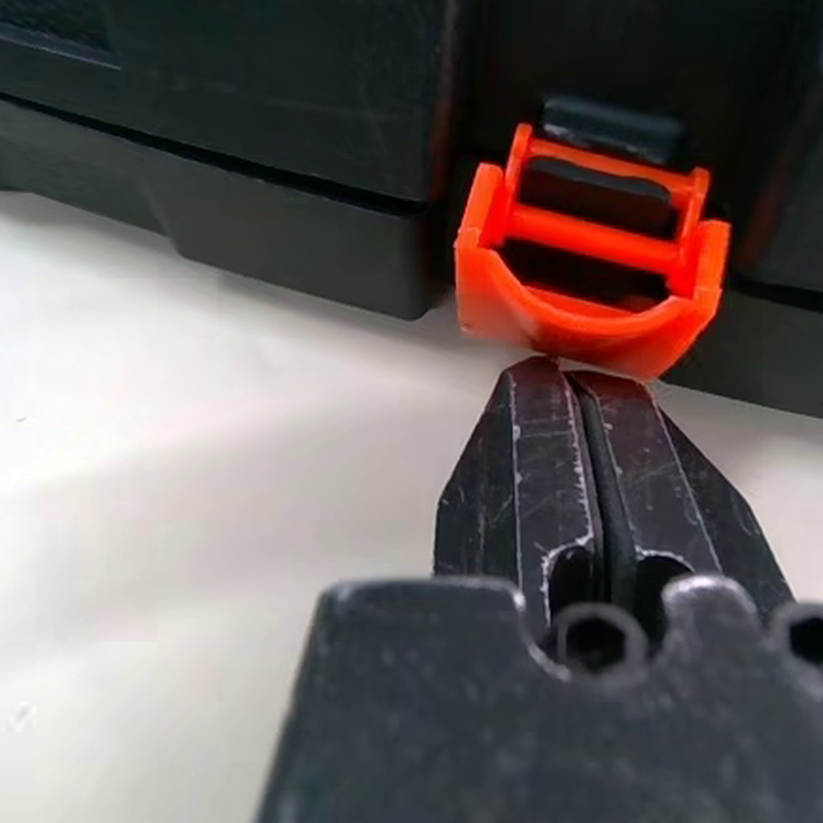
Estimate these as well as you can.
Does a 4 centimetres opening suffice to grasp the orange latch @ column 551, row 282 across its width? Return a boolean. true
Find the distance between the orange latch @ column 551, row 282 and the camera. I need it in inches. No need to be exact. Maybe 3 inches.
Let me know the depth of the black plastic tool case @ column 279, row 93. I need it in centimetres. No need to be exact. Its depth is about 8 centimetres.
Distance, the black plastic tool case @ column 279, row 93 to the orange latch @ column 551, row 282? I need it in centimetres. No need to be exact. I'd say 4 centimetres.
